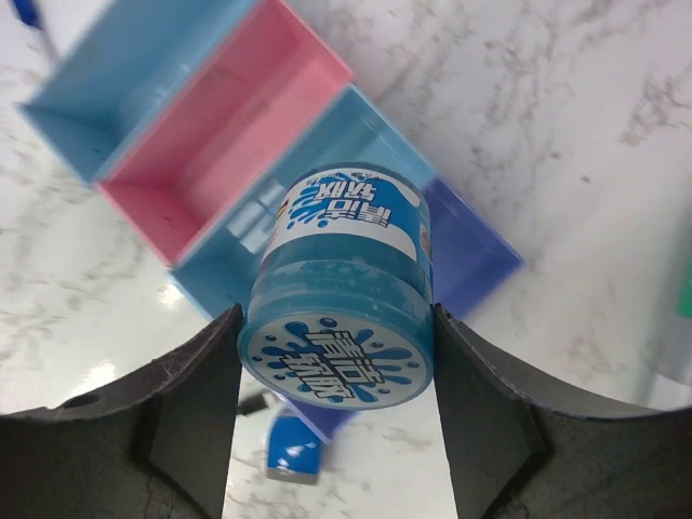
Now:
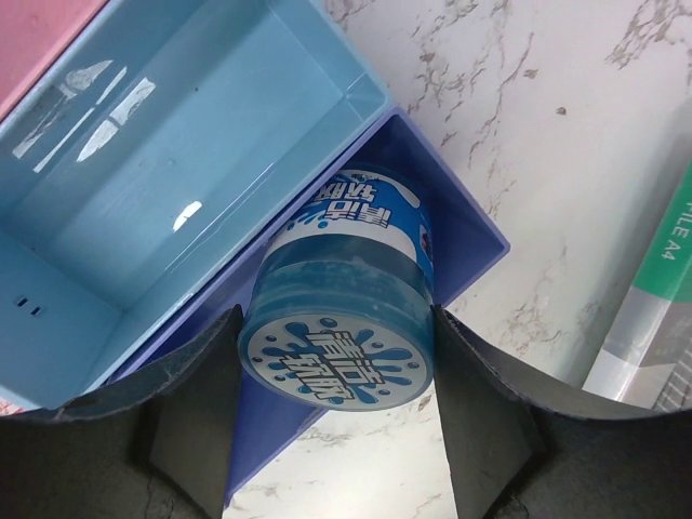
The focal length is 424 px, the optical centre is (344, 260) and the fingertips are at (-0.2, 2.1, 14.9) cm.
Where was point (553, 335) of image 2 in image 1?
[615, 368]
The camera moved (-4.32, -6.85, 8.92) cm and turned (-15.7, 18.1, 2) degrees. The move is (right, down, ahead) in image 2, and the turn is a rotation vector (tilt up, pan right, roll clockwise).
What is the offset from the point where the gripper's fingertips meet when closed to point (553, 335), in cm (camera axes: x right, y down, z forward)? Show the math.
Same point in image 1: (615, 368)
Lens distortion: small
Corrected for the turn = (615, 368) rotated by (15.7, -18.1, -2) degrees = (450, 237)
Disparity in x = 450 − 553 = -103 px
Pixels from centre = 450 − 344 = 106 px
Depth = (focal length × move right − pixels from centre × move ahead) / disparity = (424 × (-4.32) − 106 × 8.92) / (-103) = (-1831.68 − 945.52) / (-103) = -2777.2 / (-103) = 27.0 cm
Right of the camera = (x − centre x) × depth / focal length = (553 − 344) × 27.0 / 424 = 13.3 cm
Down from the camera = (y − centre y) × depth / focal length = (335 − 260) × 27.0 / 424 = 4.8 cm
From the fingertips = (right, down, depth) − fingertips = (13.3, 4.8, 27.0) − (-0.2, 2.1, 14.9) = (13.5, 2.7, 12.1) cm
Would closing now pinch that exact spot? no
